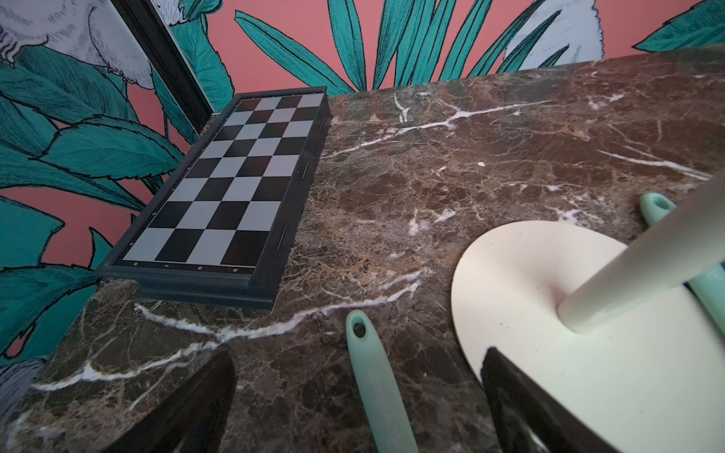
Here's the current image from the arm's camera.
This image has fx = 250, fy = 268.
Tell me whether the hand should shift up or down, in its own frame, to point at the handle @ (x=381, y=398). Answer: down
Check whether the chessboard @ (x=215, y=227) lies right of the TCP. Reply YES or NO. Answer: NO
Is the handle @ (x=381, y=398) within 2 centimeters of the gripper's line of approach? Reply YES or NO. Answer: NO
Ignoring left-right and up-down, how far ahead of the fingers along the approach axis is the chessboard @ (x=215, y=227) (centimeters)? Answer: 11 centimeters
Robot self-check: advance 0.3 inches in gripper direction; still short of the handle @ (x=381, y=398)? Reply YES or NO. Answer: YES
